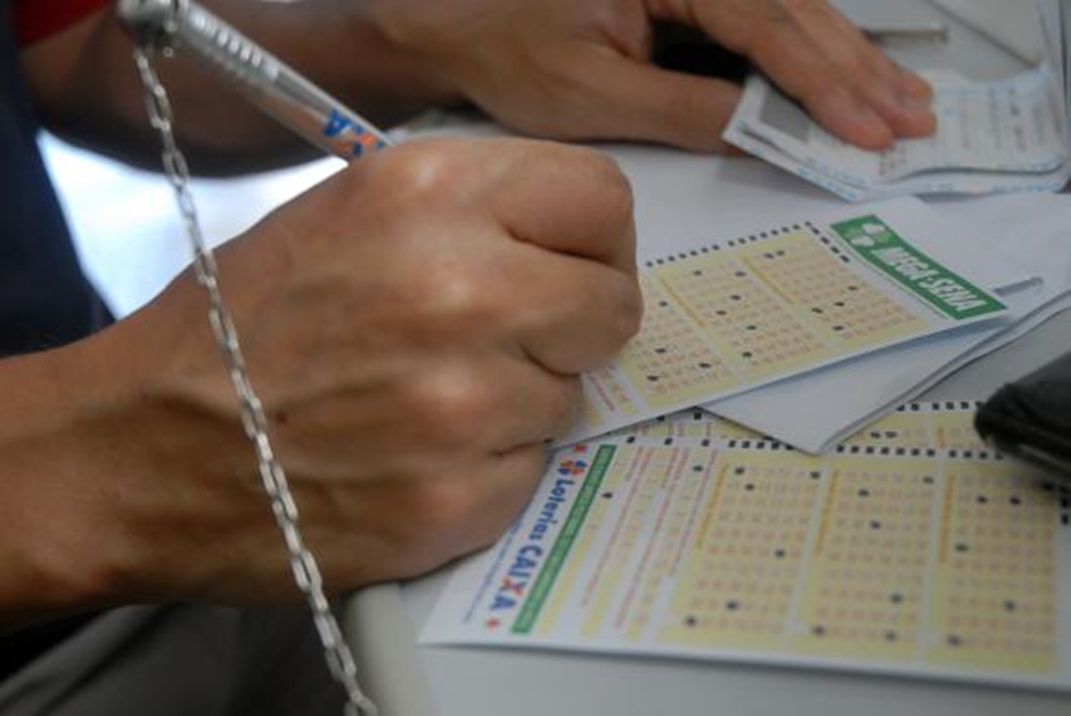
Q1. The lottery betting slip at (787, 307) from the green logo banner at (564, 541), distance?
A1. 101 millimetres.

Q2. Quick one: the green logo banner at (564, 541) or the lottery betting slip at (787, 307), which is farther out from the camera?
A2. The lottery betting slip.

